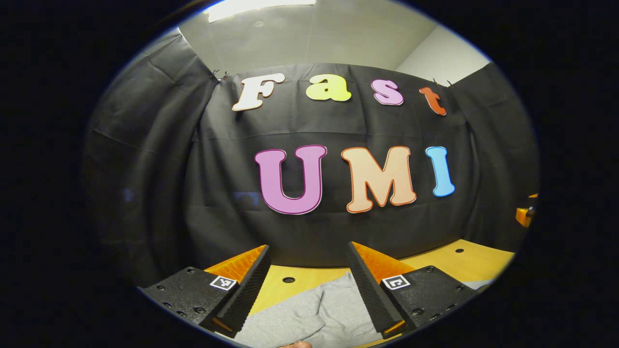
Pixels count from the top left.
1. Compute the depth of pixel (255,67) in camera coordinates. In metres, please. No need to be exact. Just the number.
0.78
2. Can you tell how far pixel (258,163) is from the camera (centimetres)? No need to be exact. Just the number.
64
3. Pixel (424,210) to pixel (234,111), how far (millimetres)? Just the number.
1095
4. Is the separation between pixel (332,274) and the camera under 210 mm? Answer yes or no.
no
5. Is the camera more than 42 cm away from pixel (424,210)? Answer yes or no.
yes
